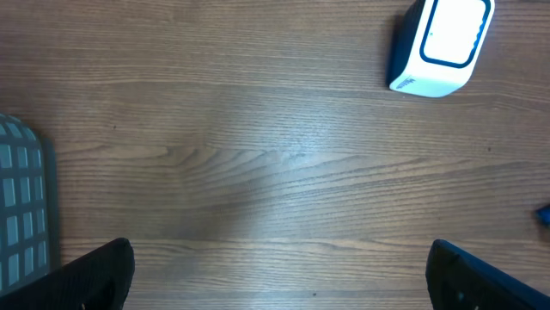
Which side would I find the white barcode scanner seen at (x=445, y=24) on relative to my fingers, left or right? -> Confirmed: right.
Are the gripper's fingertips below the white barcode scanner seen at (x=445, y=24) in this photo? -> Yes.
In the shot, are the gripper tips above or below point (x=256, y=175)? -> The gripper tips appear below point (x=256, y=175) in the shot.
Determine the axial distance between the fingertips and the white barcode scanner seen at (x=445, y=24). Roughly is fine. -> 30 centimeters along the approach axis.
